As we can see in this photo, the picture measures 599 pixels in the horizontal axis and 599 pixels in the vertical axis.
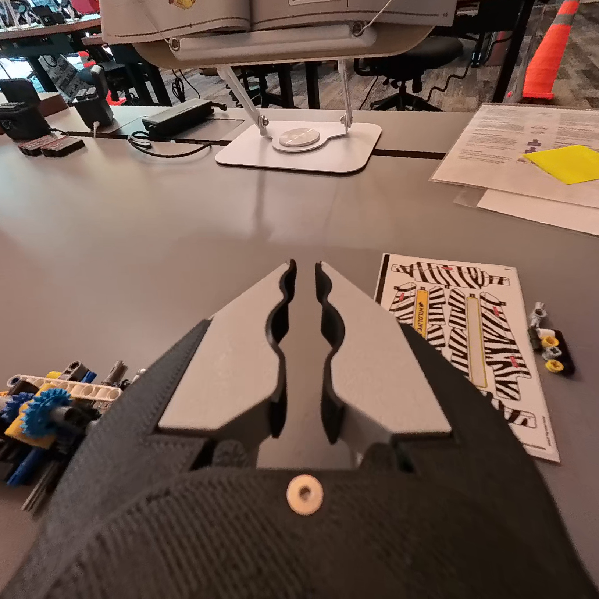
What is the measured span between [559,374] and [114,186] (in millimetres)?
525

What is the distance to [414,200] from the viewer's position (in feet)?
1.039

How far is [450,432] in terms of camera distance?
6.4 centimetres

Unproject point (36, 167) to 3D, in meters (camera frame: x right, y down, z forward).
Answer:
(-0.435, -0.221, 0.496)

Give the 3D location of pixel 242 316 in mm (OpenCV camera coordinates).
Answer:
(-18, 5, 97)

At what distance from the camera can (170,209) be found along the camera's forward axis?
1.186ft

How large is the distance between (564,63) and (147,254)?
4301mm

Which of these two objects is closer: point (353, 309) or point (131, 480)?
point (131, 480)

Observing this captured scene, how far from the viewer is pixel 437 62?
174.0 cm

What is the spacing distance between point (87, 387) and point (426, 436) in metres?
0.178

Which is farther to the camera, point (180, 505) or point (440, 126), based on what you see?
point (440, 126)

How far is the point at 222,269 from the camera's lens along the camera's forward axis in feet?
0.912

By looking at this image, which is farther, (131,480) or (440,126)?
(440,126)

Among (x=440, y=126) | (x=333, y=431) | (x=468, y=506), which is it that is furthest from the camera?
(x=440, y=126)

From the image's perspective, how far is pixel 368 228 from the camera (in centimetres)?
29.3

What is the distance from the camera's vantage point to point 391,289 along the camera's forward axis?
238 millimetres

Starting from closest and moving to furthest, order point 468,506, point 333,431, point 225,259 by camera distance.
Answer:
point 468,506 → point 333,431 → point 225,259

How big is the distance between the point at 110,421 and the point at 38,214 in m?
0.454

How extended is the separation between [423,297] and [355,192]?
0.556ft

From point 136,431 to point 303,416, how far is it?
0.423ft

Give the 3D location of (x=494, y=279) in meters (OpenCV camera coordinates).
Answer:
(0.155, -0.017, 0.231)

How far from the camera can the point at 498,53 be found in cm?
288.4

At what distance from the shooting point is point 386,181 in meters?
0.349
